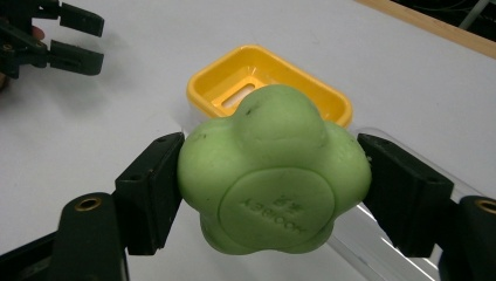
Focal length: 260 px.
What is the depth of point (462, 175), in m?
0.214
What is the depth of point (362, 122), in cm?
24.5
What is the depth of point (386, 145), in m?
0.083
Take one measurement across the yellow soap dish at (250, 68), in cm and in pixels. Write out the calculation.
Real span ≈ 12.3 cm
Edge pixels: (193, 78), (333, 87)
Span in pixels = sqrt((333 - 193)^2 + (87 - 78)^2) = 140 px
